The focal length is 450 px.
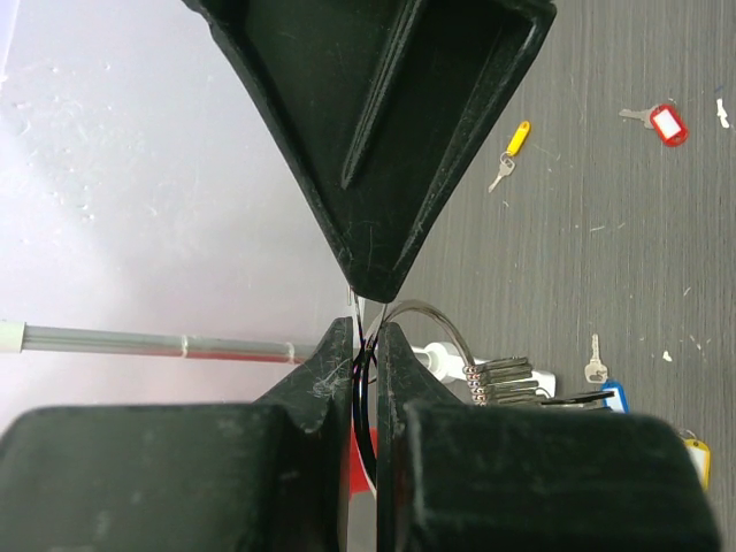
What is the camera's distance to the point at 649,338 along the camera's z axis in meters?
0.440

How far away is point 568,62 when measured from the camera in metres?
0.558

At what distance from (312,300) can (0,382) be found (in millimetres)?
448

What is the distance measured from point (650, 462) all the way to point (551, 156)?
0.590 m

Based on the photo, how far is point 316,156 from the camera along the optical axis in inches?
4.13

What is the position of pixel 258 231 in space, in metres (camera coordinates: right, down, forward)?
(-0.184, -0.077, 0.755)

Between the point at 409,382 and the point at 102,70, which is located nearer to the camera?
the point at 409,382

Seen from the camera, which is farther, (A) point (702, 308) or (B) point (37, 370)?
(B) point (37, 370)

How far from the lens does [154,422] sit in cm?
3.5

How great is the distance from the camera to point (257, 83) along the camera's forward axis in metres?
0.091

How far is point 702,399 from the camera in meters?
0.399

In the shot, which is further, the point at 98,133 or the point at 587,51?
the point at 98,133

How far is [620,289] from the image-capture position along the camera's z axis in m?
0.470

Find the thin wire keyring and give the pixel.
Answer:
(450, 326)

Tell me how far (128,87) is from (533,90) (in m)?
0.568

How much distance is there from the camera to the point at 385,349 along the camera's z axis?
113mm

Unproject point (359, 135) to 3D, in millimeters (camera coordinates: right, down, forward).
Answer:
(-2, -32, 101)

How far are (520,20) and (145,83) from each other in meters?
0.711
